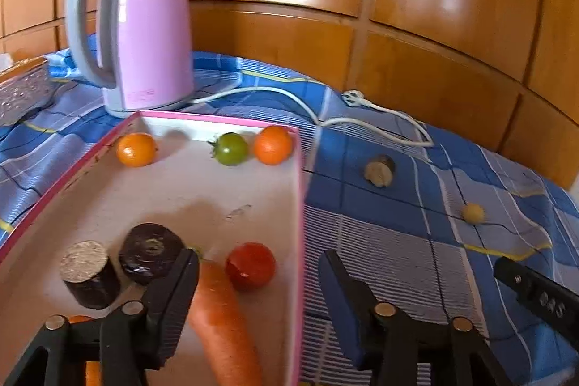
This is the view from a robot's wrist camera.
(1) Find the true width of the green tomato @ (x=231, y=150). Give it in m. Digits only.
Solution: 0.031
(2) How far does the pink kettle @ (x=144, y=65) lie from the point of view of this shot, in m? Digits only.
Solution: 0.307
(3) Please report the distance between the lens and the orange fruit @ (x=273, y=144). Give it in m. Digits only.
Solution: 0.254
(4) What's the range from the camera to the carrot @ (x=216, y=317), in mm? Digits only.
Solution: 117
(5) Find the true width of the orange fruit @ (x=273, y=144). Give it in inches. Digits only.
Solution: 1.5
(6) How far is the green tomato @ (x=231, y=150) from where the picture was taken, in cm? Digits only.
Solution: 24.9
